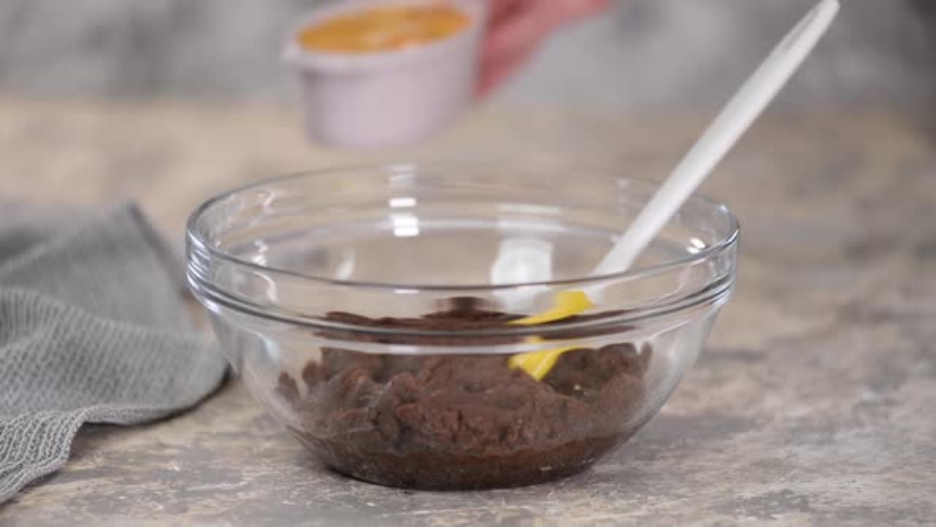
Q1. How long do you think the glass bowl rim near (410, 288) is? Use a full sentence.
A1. Lengthwise, the glass bowl rim near (410, 288) comes in at around 22.8 cm.

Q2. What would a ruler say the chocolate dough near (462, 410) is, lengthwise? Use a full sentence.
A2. The longest side of the chocolate dough near (462, 410) is approximately 14.1 cm.

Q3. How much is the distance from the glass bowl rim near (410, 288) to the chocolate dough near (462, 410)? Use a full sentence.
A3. In the real scene, the glass bowl rim near (410, 288) and the chocolate dough near (462, 410) are separated by 5.5 cm, point to point.

